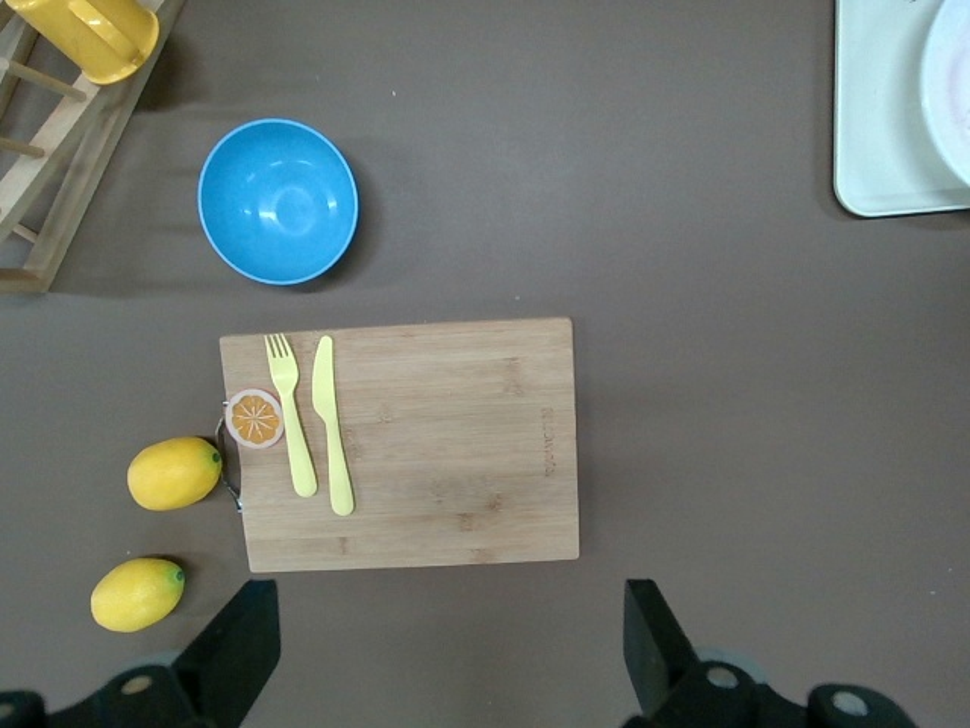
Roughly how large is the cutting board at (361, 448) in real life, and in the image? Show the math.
Real size ≈ 32.2 cm
Endpoints: (240, 454), (574, 438)
Size in pixels = √((574 - 240)² + (454 - 438)²) = 334 px
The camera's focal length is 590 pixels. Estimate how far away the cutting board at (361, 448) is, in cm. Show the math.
Depth = focal length × real size / size in pixels = 590 × 32.2 / 334 = 56.9 cm
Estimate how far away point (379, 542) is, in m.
0.576
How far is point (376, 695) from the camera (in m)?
0.616
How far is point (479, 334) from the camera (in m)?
0.546
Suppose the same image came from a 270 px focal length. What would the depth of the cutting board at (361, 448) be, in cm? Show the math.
Depth = focal length × real size / size in pixels = 270 × 32.2 / 334 = 26.0 cm
